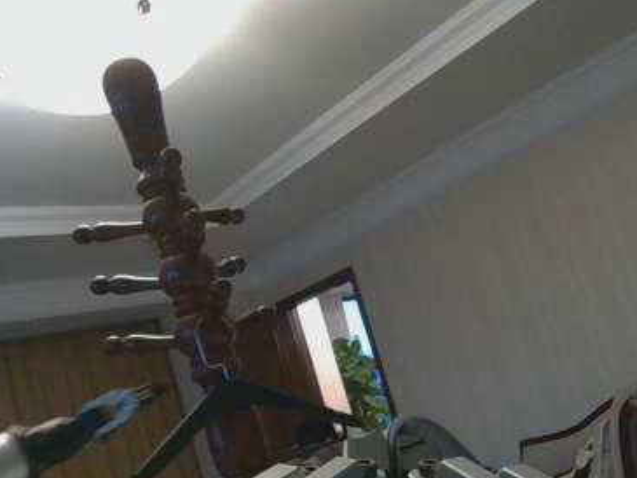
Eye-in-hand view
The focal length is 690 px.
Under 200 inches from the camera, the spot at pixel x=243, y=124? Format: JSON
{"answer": true}

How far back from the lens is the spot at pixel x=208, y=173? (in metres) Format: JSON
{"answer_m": 3.961}

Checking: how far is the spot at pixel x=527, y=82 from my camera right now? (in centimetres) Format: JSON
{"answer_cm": 366.1}

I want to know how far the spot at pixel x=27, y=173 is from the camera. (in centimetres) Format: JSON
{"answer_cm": 326.8}

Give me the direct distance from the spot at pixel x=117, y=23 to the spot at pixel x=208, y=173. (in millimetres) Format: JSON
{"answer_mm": 1661}

